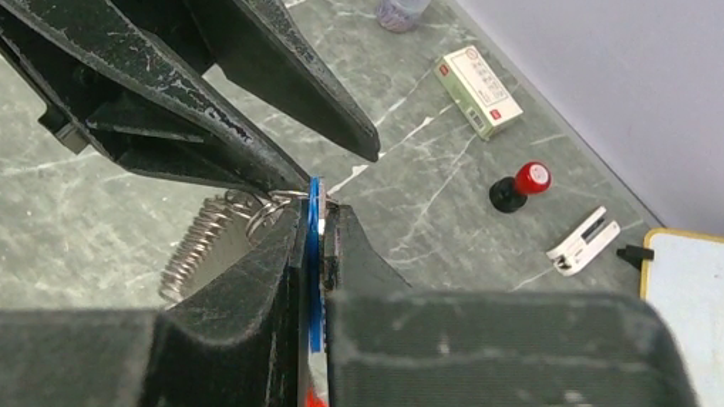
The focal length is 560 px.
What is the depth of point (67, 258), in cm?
50.7
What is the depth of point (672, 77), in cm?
64.7
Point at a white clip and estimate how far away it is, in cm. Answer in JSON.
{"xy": [589, 239], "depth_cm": 65.6}
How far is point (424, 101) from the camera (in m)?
0.708
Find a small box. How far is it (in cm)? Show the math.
Pixel: (472, 84)
Opposite edges: (451, 54), (502, 126)
Apparent span = √((502 - 451)² + (126 - 54)²) = 88 px
True span ≈ 11.1 cm
Distance = focal length × true span / apparent span = 560 × 11.1 / 88 = 70.6 cm
